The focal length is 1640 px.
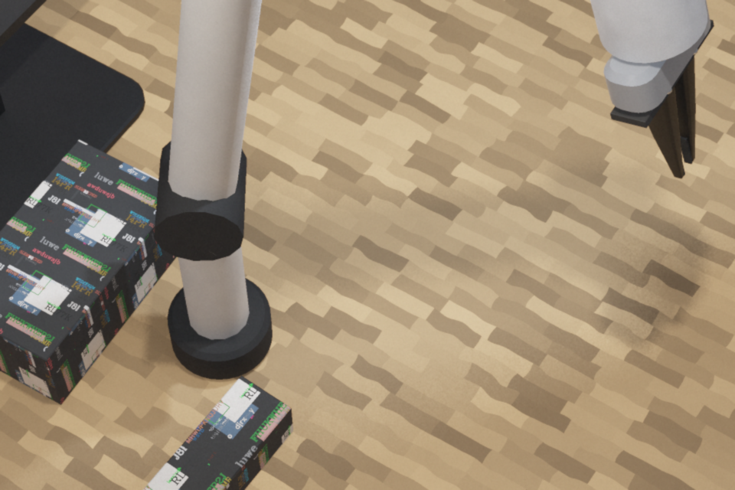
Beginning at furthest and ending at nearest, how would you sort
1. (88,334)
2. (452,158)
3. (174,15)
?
(174,15) > (452,158) > (88,334)

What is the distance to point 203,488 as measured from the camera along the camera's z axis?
1.108 metres

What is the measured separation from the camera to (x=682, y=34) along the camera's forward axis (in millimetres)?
920

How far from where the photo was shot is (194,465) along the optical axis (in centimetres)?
111.8

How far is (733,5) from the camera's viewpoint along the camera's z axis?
4.575 ft

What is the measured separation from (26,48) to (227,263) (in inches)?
14.34

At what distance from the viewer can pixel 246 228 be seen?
4.164 feet

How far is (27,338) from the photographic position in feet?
3.736

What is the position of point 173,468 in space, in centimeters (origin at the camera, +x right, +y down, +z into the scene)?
(-13.2, 15.2, 111.6)

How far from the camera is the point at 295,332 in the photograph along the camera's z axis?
3.995 ft

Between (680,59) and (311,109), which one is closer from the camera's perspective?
(680,59)

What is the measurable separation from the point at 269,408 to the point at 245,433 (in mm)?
25

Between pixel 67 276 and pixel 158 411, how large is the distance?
117 mm

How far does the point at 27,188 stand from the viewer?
4.194 ft

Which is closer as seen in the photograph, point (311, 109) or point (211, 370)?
point (211, 370)

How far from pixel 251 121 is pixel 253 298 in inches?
7.63

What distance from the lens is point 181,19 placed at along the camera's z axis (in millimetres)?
912

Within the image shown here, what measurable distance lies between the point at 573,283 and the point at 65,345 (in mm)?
381

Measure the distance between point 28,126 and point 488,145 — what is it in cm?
36.9

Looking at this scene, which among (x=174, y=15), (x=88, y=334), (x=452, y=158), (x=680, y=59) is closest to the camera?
(x=680, y=59)

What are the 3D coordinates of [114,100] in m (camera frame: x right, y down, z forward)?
(-0.205, -0.117, 1.326)

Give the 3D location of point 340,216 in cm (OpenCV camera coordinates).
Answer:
(-2.1, -2.2, 127.5)

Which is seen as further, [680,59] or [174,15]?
[174,15]
